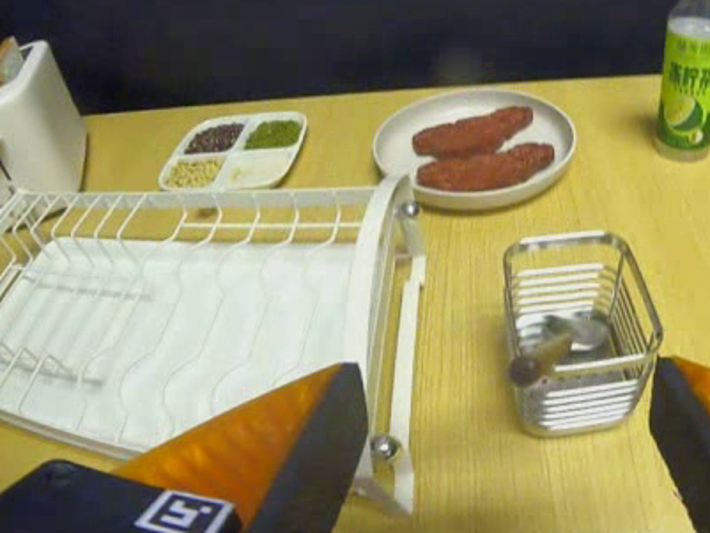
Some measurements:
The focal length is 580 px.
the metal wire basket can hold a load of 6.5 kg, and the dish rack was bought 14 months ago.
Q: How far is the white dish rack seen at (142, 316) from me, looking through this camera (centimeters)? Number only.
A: 45.5
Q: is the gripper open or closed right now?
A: the gripper is open, with its fingers spread wide apart.
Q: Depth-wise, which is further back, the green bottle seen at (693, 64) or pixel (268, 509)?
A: green bottle seen at (693, 64)
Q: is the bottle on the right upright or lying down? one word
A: upright
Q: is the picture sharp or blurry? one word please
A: blurry
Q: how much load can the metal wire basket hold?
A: the metal wire basket can hold 6.5 kg.
